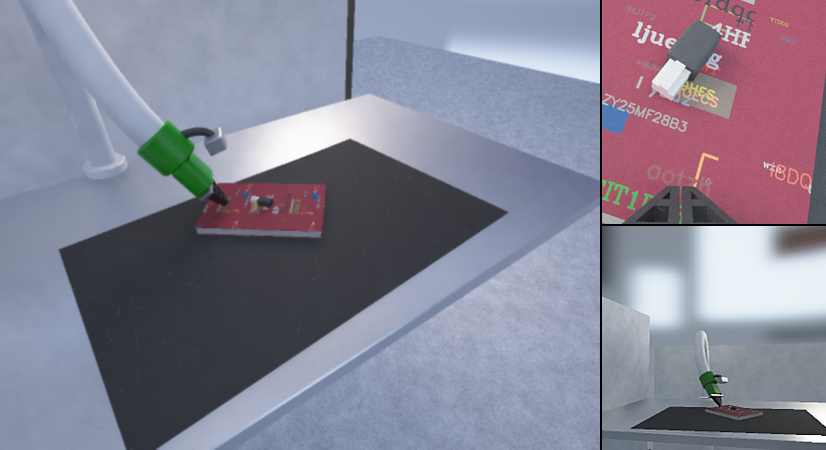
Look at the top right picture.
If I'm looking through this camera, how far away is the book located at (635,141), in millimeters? ~107 millimeters
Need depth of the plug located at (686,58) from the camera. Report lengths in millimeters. ~111 millimeters
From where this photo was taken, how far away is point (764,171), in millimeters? ~120 millimeters
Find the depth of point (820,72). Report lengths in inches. ~5.7 inches
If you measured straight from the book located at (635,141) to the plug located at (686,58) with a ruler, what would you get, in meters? ~0.044 meters
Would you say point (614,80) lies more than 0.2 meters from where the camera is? no
